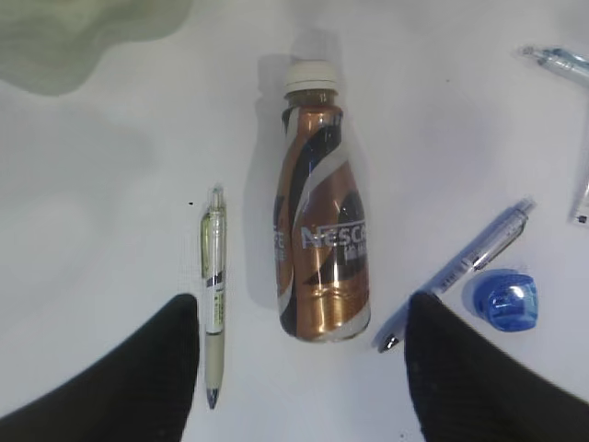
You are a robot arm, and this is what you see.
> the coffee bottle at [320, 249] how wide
About 5.1cm, judging by the image.
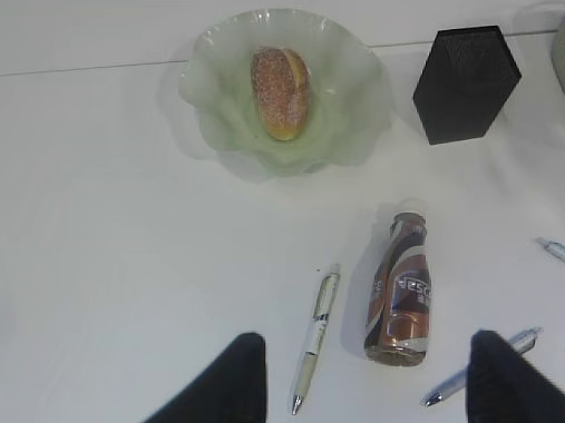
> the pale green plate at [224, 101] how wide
About 20.9cm, judging by the image.
